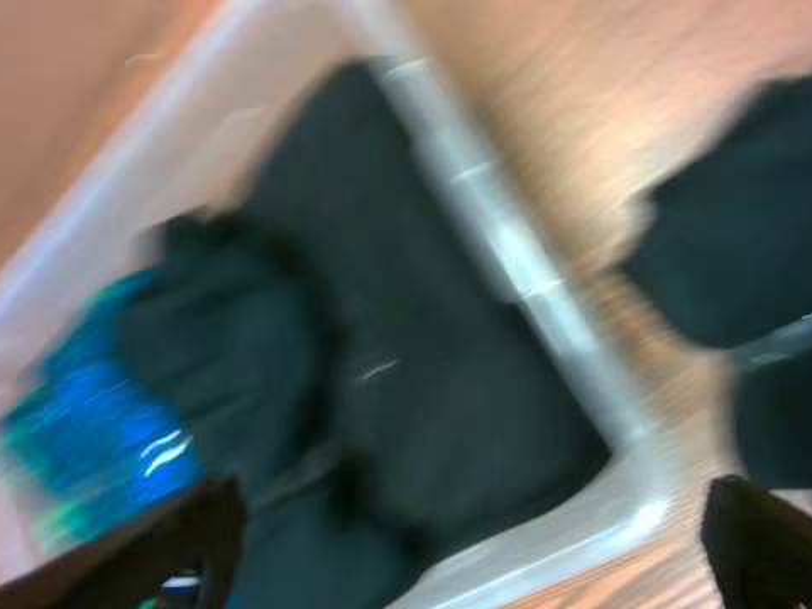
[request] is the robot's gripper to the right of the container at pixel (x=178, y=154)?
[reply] yes
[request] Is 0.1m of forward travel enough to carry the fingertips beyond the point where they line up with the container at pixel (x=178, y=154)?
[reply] no
